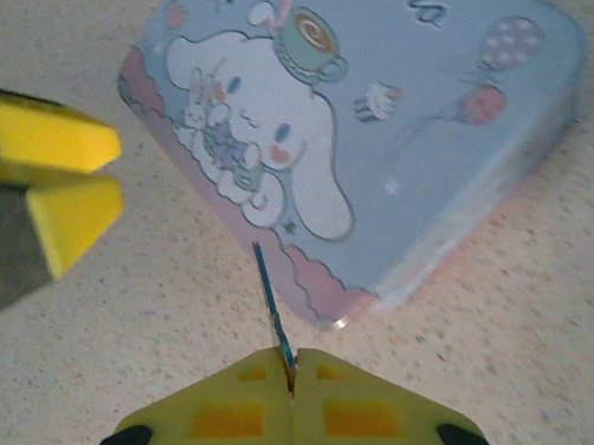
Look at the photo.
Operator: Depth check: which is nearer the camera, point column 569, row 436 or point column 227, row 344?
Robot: point column 569, row 436
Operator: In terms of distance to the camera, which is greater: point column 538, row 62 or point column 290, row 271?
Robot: point column 290, row 271
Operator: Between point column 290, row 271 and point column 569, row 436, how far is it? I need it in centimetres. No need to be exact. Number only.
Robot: 13
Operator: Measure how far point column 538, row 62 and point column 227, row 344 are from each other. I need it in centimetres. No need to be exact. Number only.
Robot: 22
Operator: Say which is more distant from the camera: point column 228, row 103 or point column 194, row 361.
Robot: point column 194, row 361
